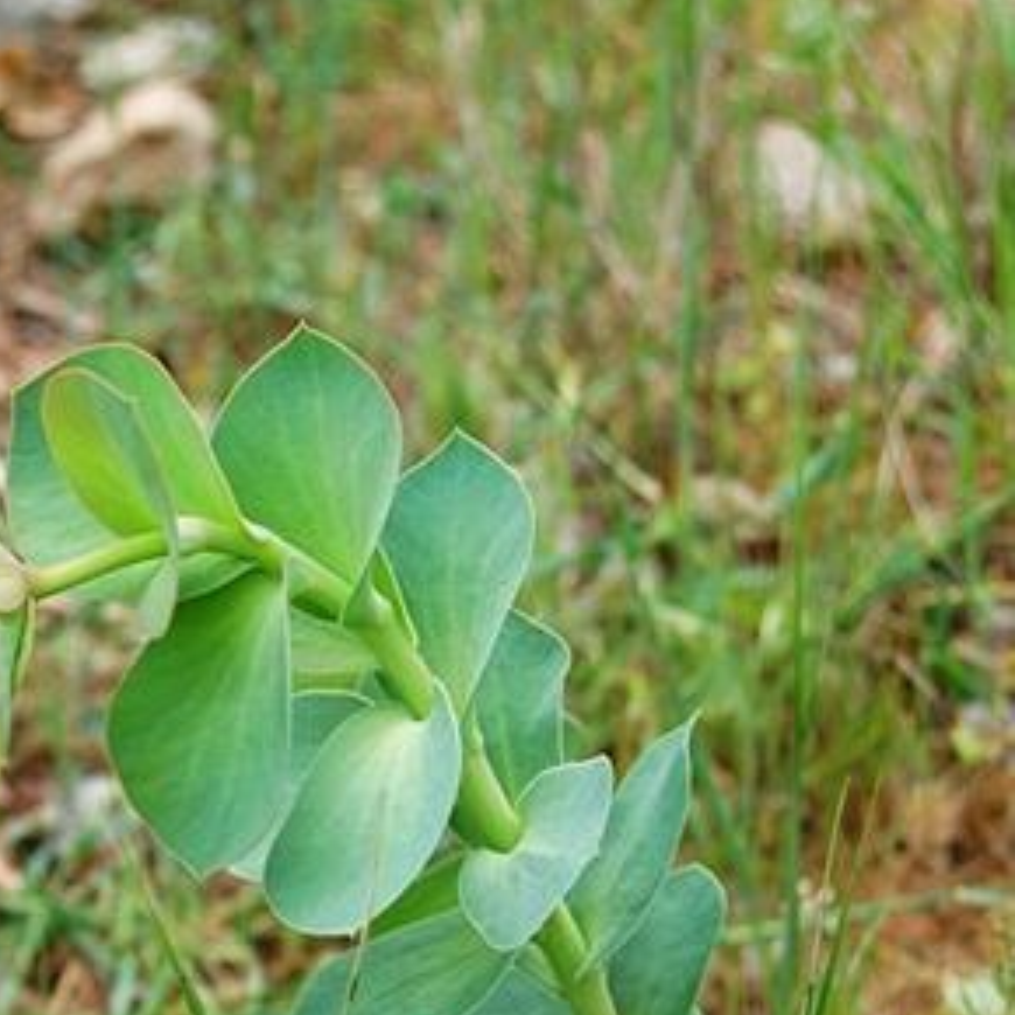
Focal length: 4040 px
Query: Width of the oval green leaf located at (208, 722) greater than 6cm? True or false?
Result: False.
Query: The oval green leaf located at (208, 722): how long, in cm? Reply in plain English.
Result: Estimated 4.7cm.
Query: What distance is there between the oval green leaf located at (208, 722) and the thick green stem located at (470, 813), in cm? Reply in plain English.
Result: The distance is about 6.0cm.
